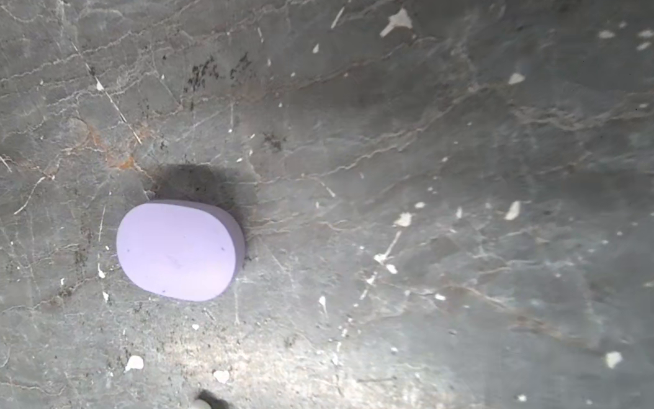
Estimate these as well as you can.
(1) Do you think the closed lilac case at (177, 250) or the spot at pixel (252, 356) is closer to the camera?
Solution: The closed lilac case at (177, 250).
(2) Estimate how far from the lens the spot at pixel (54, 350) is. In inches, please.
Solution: 8.4 inches.
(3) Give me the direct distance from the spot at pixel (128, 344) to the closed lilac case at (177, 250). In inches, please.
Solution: 3.1 inches.
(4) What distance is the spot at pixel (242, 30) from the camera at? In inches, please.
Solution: 7.3 inches.
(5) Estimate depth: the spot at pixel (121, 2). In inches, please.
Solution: 7.4 inches.
